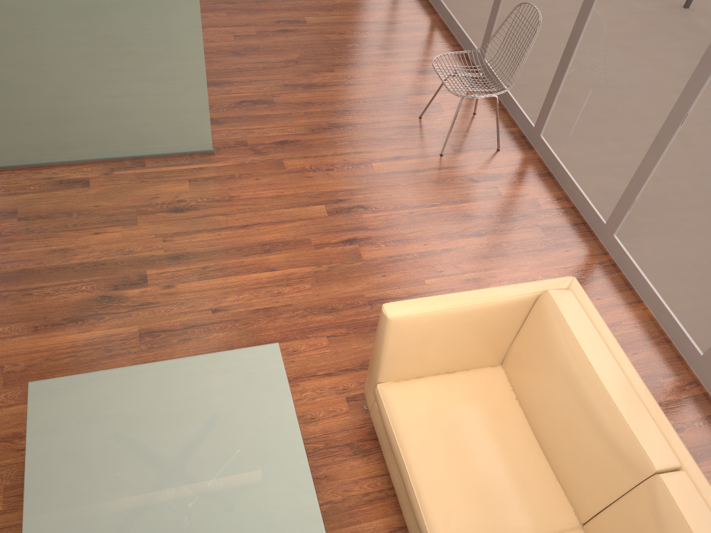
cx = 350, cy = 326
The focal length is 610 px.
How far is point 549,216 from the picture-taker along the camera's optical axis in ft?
13.2

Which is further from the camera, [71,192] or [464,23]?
[464,23]

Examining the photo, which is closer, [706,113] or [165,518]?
[165,518]

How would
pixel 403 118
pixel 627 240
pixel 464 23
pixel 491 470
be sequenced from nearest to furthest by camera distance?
pixel 491 470 < pixel 627 240 < pixel 403 118 < pixel 464 23

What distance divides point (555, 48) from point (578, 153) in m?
0.73

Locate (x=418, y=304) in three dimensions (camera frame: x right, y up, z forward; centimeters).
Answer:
(26, 8, 237)

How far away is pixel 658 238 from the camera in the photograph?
343 cm

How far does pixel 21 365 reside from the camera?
2.93 metres

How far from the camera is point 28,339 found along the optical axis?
302 centimetres

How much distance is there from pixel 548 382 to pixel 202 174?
8.46 ft

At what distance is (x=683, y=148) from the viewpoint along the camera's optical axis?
3.17 m

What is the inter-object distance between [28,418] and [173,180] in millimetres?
2093

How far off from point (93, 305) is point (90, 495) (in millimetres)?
1429

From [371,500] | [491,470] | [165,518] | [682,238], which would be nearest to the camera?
[165,518]

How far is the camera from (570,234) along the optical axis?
12.9 ft

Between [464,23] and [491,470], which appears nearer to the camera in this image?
[491,470]

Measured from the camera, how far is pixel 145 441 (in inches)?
85.0

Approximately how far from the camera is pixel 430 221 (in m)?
3.86

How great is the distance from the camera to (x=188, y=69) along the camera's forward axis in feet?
11.7

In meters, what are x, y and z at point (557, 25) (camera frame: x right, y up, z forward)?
(1.35, 1.96, 3.99)

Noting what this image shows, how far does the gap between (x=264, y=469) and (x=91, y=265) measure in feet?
6.06

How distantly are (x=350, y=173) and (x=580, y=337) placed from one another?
2.23 m

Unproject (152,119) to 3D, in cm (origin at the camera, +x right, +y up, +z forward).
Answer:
(-121, 126, 374)
